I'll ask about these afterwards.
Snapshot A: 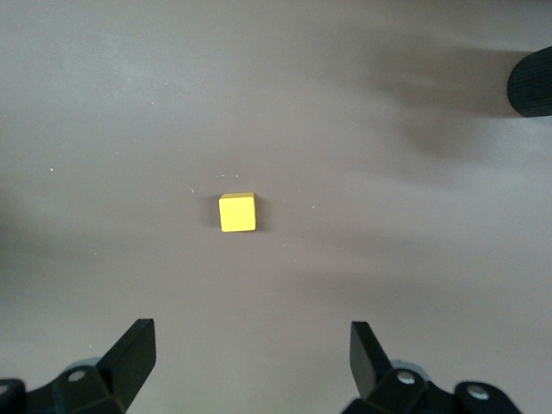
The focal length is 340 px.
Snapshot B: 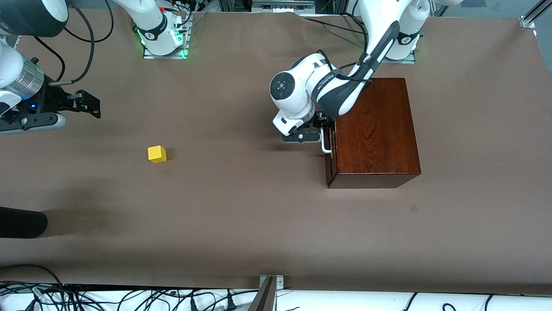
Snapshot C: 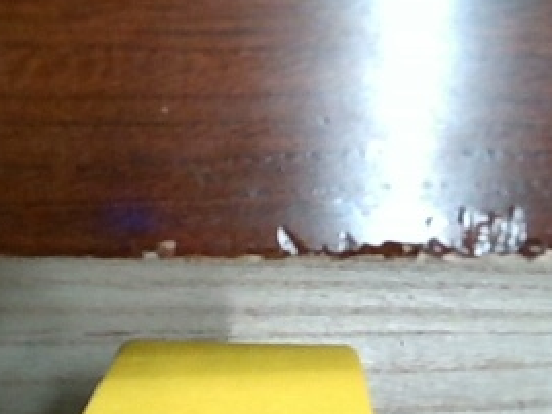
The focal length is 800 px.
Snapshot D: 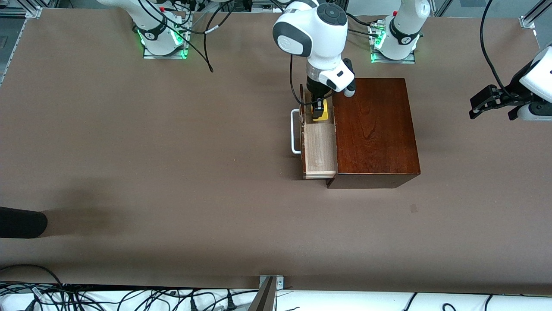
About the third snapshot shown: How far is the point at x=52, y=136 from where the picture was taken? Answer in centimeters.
Around 13.6 centimetres
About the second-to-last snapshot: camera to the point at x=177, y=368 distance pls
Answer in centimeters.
Around 15.1 centimetres
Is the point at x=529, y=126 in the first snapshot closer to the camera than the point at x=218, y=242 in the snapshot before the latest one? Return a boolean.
False
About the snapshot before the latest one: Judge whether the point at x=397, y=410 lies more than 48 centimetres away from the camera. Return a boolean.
False
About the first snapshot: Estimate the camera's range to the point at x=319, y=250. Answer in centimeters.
Around 54.9 centimetres
